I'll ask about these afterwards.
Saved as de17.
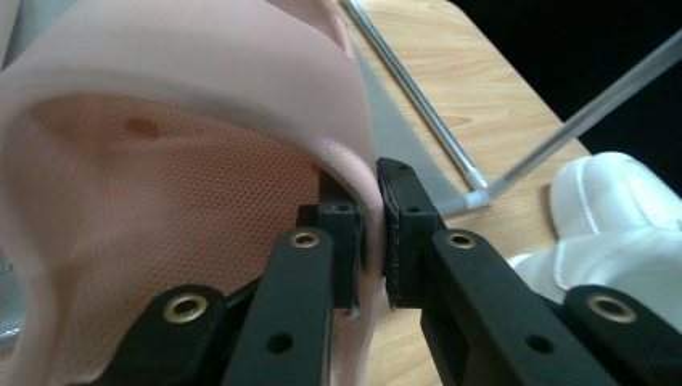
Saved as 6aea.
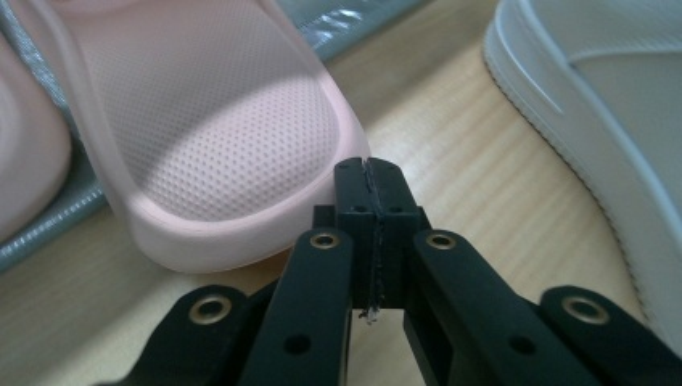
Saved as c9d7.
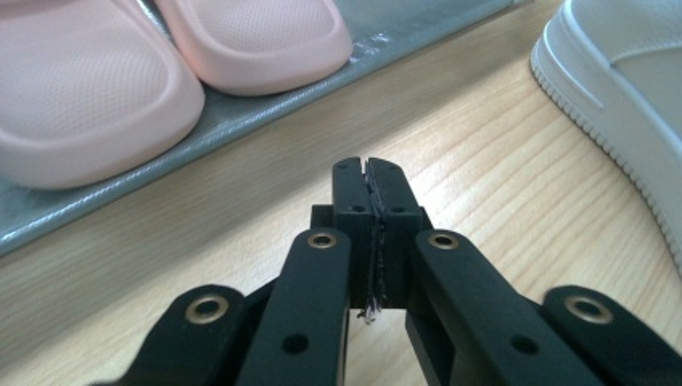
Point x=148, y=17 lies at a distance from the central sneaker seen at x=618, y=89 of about 24.0cm.
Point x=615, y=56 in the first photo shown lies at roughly 52.1cm from the camera.
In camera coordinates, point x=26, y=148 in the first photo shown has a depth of 8.9cm.
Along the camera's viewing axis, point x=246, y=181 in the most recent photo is 16.2cm out.
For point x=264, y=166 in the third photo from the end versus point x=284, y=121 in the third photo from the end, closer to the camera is point x=284, y=121 in the third photo from the end.
